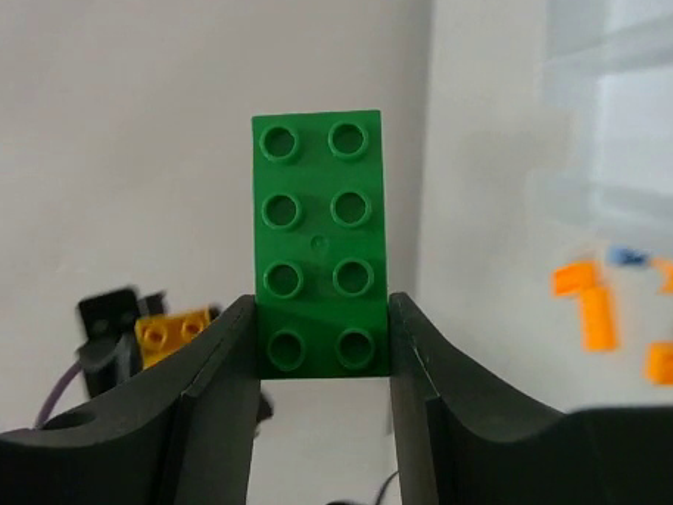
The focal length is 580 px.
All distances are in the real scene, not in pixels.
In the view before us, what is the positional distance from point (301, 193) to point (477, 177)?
0.392 metres

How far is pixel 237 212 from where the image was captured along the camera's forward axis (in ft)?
2.420

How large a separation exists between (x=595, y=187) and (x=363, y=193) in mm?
226

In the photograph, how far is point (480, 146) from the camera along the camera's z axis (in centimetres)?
49.3

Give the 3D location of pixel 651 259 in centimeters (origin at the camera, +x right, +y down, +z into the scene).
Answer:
(14.3, 0.3, 26.0)

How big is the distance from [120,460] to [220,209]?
0.692m

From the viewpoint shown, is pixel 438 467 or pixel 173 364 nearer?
pixel 438 467

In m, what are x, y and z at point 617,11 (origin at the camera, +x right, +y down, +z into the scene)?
(0.141, -0.121, 0.283)

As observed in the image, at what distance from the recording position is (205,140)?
2.346 feet

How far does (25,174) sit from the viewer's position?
0.696 m

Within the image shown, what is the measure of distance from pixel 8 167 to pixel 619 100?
672 mm

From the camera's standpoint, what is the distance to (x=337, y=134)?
0.426 ft

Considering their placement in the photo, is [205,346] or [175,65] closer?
[205,346]

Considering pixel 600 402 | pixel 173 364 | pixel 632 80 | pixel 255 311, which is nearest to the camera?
pixel 173 364

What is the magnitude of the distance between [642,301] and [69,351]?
26.85 inches

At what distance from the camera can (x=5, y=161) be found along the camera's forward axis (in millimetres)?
691

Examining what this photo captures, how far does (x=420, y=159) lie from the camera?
2.478ft

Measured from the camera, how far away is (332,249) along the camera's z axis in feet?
0.433

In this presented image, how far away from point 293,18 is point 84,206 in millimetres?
344

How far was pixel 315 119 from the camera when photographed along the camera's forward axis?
12.9 cm

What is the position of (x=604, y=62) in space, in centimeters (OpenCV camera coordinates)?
(14.0, -9.9, 29.5)

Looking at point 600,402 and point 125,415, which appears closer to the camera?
point 125,415

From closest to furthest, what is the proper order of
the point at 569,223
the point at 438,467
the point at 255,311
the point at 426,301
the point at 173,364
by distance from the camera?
the point at 438,467 < the point at 173,364 < the point at 255,311 < the point at 569,223 < the point at 426,301
